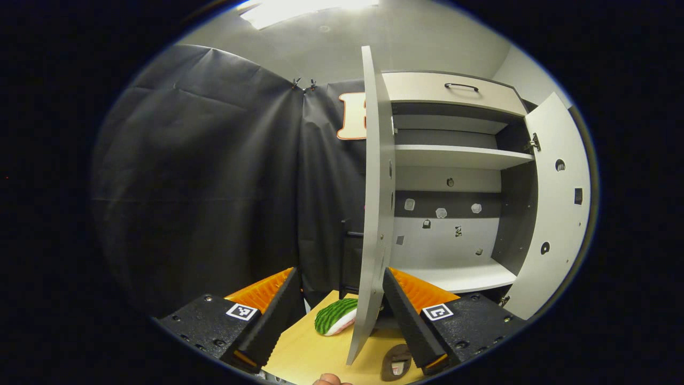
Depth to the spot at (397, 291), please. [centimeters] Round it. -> 10 cm from the camera.
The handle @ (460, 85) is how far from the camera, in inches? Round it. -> Roughly 13 in.
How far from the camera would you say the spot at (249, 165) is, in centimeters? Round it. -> Around 60 cm.
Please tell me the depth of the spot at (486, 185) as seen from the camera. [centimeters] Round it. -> Estimated at 51 cm.
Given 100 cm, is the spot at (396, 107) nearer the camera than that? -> Yes
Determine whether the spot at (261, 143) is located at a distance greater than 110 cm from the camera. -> No
